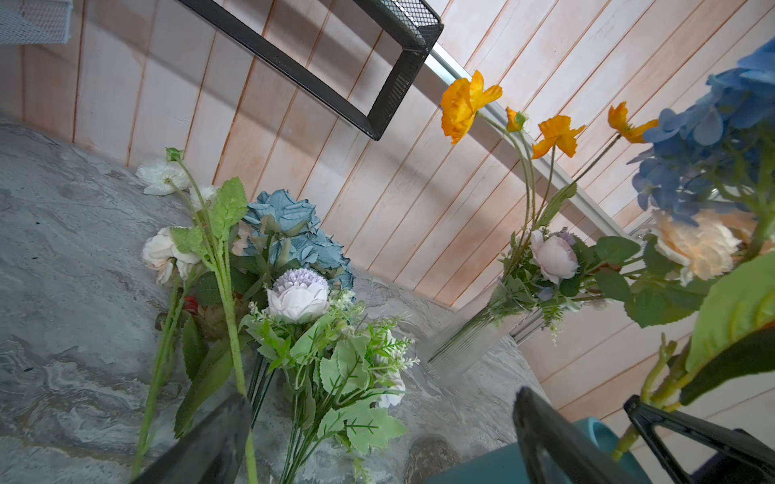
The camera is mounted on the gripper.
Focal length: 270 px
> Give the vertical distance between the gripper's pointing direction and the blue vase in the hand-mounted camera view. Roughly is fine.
Just 0.20 m down.
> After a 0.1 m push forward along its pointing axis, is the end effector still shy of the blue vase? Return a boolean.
False
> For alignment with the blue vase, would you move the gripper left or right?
I'm going with right.
